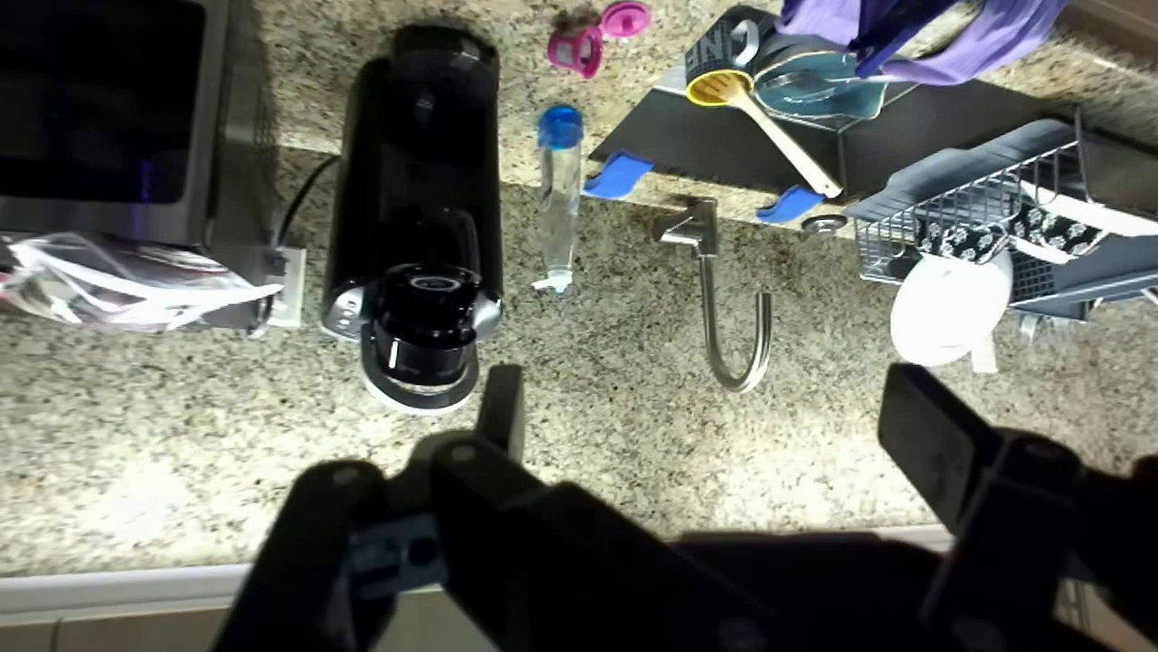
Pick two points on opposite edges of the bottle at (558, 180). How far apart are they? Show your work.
True span: about 24.7 cm
Endpoints: (555, 291), (561, 106)
Span in the image = sqrt((561 - 555)^2 + (291 - 106)^2) = 185 px
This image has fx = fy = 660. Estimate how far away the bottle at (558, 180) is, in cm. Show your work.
Depth = focal length * true span / span in the image = 660 * 24.7 / 185 = 88.1 cm
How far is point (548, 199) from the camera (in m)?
0.88
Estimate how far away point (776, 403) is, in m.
1.23
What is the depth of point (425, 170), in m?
0.75
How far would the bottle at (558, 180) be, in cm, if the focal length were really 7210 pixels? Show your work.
Depth = focal length * true span / span in the image = 7210 * 24.7 / 185 = 962.6 cm
